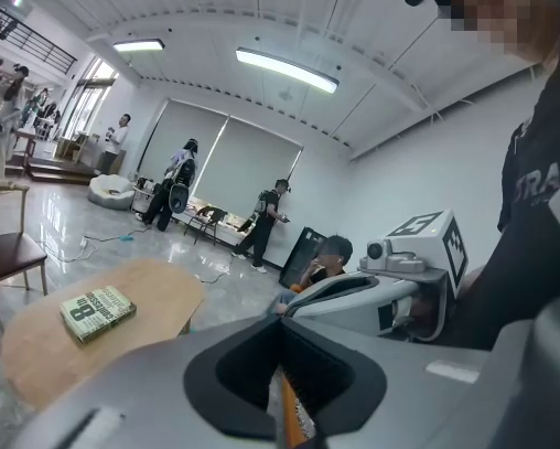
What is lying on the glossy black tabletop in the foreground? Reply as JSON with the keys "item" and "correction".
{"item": "a thick book or book-like box", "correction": "the tabletop is light brown, not glossy black"}
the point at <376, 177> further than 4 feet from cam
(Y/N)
Y.
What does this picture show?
It shows a tilted wide-angle view of a bright room with several people, with dark gripper jaws close to the camera.
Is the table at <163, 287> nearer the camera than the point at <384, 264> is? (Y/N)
N.
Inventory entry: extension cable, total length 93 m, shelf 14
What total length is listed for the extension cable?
The listed total length is 93 m.
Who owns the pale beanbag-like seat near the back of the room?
The photo can't show who owns it.
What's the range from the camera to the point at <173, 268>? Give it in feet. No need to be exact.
3 feet.
